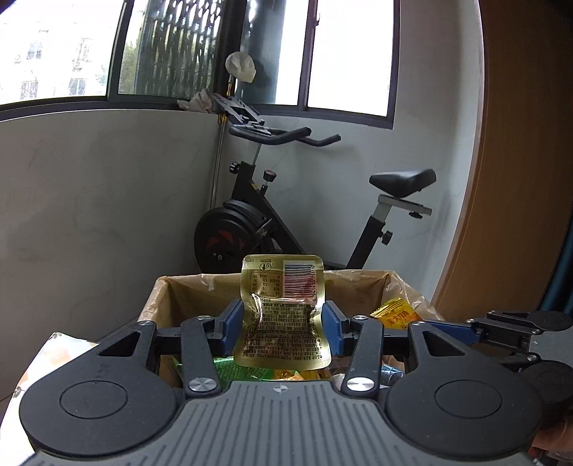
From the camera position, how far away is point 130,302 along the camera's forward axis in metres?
1.158

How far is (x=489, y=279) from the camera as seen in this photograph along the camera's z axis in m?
0.520

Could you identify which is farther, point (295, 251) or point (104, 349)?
point (295, 251)

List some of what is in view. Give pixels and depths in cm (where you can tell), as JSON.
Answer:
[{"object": "gold foil snack packet", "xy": [282, 315], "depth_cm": 15.1}, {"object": "brown wooden panel", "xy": [519, 180]}, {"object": "orange packet", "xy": [394, 315]}, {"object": "exercise bike", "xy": [268, 209], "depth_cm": 113.7}]

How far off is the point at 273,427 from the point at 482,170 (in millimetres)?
651

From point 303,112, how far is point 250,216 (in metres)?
0.655

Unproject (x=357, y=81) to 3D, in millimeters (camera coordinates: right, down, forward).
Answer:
(398, -846, 1187)

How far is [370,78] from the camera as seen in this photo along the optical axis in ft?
3.774

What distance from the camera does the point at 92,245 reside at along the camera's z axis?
90.7cm

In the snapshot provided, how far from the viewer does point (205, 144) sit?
1.354 metres

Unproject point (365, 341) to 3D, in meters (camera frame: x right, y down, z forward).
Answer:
(0.029, 0.034, 0.085)

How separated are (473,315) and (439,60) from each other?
1063 millimetres

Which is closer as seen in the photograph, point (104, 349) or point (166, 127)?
point (104, 349)

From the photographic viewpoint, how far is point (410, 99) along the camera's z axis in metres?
0.973

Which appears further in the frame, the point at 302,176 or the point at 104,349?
the point at 302,176

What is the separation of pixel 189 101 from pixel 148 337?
1.462m

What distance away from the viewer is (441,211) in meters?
1.007

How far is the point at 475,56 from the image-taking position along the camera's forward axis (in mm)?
618
